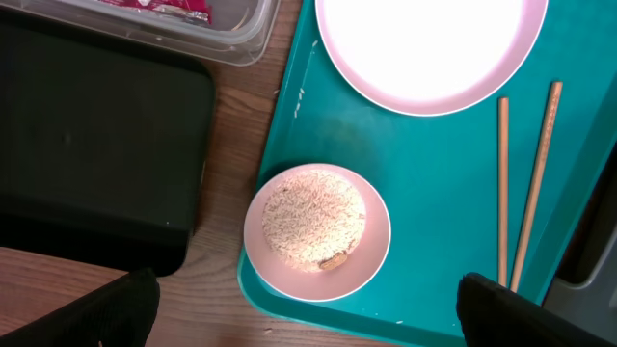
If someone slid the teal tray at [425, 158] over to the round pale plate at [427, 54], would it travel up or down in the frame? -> Up.
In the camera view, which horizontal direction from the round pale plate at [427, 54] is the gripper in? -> Left.
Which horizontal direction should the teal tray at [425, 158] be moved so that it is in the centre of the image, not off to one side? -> Left.
